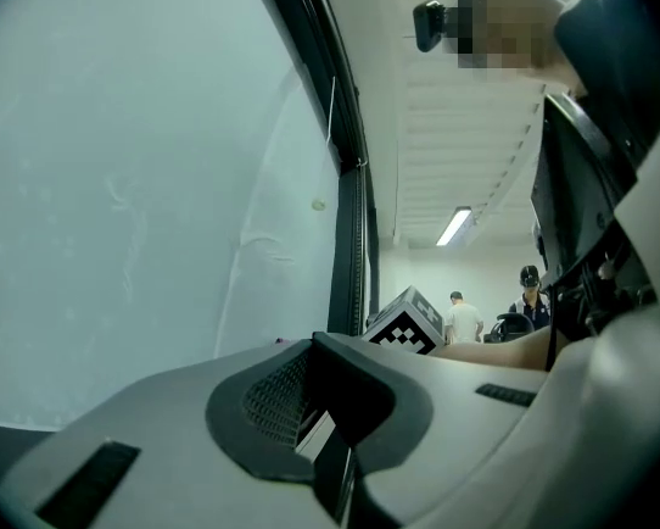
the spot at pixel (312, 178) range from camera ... 40.6 cm
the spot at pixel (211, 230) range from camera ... 14.9 cm
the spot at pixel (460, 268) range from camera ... 313.6 cm
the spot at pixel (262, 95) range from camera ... 20.2 cm
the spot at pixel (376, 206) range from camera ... 239.8 cm
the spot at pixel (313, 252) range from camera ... 41.2 cm
